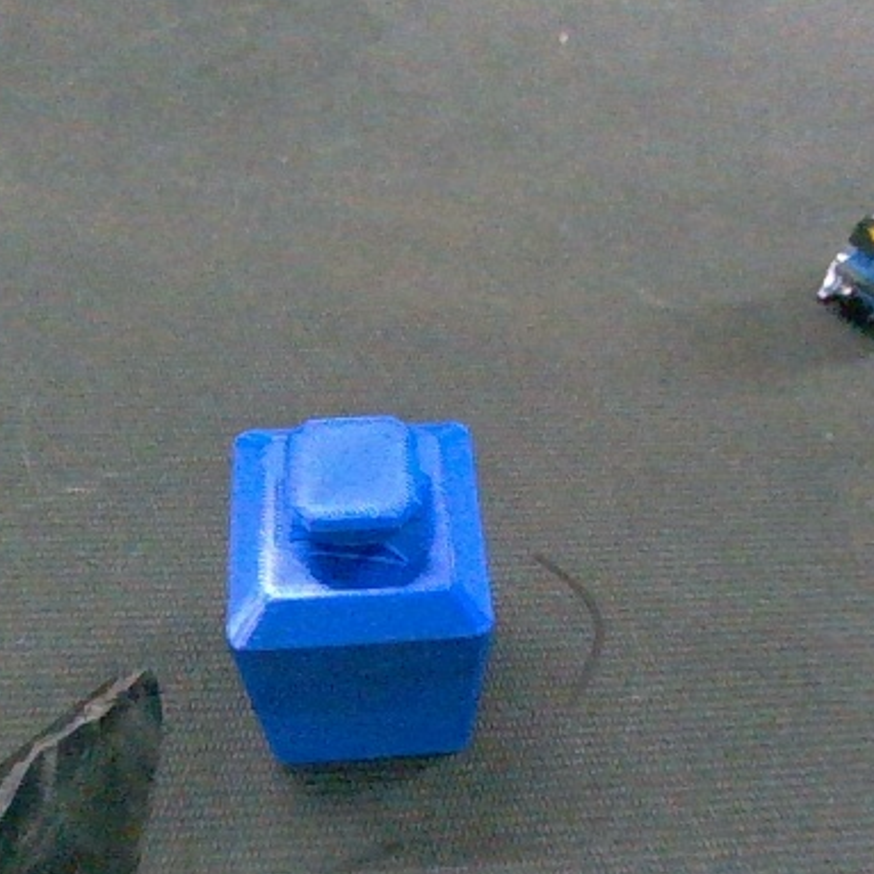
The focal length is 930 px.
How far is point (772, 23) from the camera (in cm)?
41.8
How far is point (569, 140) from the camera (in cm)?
35.7
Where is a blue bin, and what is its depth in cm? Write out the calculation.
Location: (361, 619)
Edges: (228, 599), (487, 577)
Size in pixels = sqrt((487 - 228)**2 + (599 - 577)**2) = 260 px
Actual size ~ 4.5 cm
Distance = focal length * actual size / size in pixels = 930 * 4.5 / 260 = 16.1 cm
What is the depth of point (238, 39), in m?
0.384
